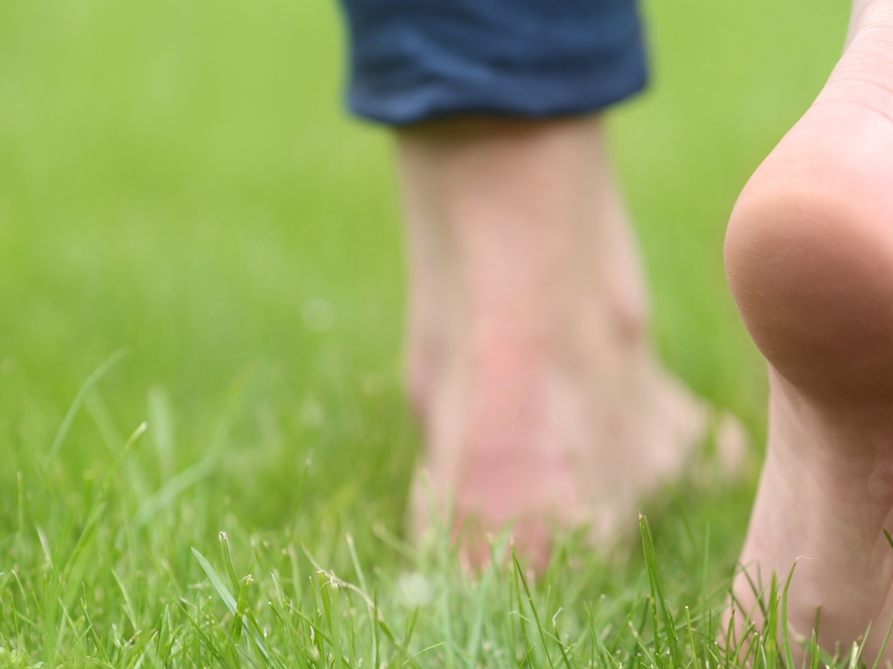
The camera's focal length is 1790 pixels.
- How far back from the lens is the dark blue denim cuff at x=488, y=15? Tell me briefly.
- Looks like 0.771 metres.
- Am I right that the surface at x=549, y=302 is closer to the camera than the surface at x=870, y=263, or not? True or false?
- false
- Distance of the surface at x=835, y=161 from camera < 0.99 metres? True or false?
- true
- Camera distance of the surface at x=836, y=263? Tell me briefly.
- Estimated at 0.542 metres.
